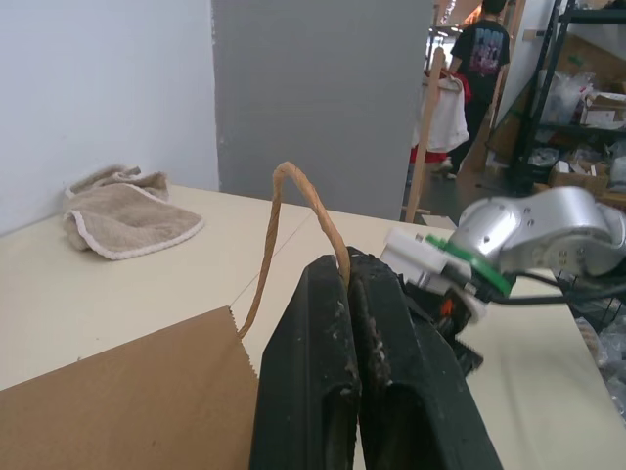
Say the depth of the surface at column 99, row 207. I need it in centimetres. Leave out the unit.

55.7

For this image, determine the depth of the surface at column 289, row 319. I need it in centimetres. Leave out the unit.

6.8

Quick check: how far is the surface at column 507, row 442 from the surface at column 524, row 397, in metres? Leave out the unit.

0.055

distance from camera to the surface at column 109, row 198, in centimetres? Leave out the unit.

57.7

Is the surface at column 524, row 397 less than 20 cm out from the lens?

no

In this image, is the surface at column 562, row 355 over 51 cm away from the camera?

no

